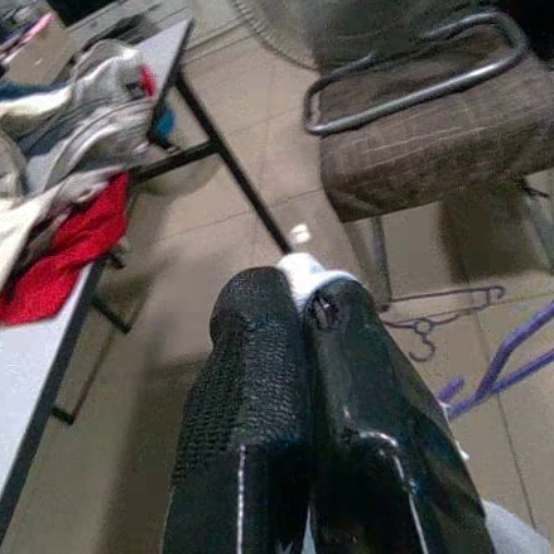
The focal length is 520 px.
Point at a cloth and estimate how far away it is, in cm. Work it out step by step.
Location: (35, 295)
Endpoints: (7, 325), (126, 194)
Size in the image = √((126 − 7)² + (325 − 194)²) = 177 px
True size ≈ 17.4 cm
Distance = focal length × true size / size in the image = 520 × 17.4 / 177 = 51.1 cm
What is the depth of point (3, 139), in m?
0.54
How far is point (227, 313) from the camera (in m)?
0.08
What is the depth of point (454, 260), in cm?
117.0
